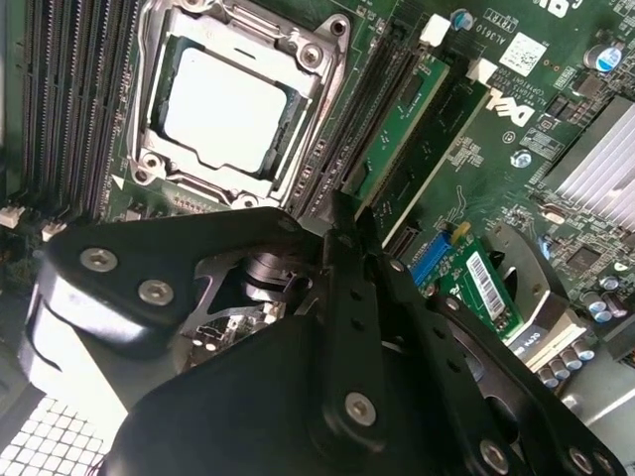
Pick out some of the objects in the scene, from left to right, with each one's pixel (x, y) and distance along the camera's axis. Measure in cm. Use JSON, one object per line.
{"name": "black memory slot", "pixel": [32, 136], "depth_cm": 17.6}
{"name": "black memory slot", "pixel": [49, 157], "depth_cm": 18.0}
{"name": "black memory slot", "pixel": [63, 77], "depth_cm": 16.0}
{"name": "black memory slot", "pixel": [116, 53], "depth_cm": 15.4}
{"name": "green computer motherboard", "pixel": [443, 113], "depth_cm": 14.9}
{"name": "small green circuit board", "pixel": [466, 273], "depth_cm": 16.1}
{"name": "cylindrical capacitor", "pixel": [545, 374], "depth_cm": 22.9}
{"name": "cylindrical capacitor", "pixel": [557, 366], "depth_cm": 22.5}
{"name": "cylindrical capacitor", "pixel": [570, 358], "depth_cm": 21.9}
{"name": "cylindrical capacitor", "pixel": [582, 350], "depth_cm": 21.4}
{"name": "cylindrical capacitor", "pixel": [594, 303], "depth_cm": 19.6}
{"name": "silver metal heatsink", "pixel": [596, 175], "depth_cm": 15.4}
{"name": "cylindrical capacitor", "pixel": [603, 58], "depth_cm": 13.8}
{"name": "cylindrical capacitor", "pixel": [603, 316], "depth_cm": 20.0}
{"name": "cylindrical capacitor", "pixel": [608, 283], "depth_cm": 19.7}
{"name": "cylindrical capacitor", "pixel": [616, 307], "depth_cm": 19.4}

